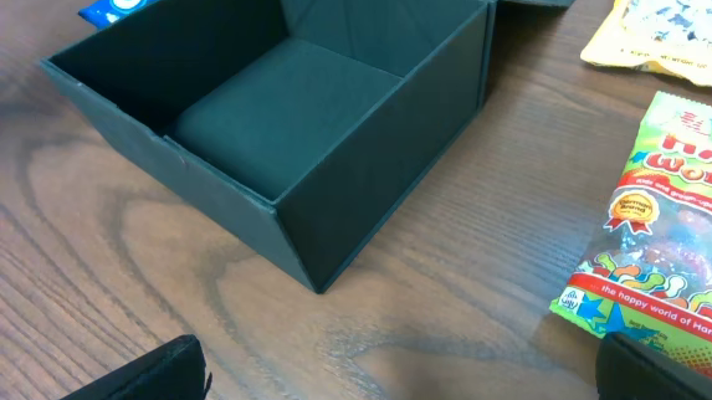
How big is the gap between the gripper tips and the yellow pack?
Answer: approx. 32.8cm
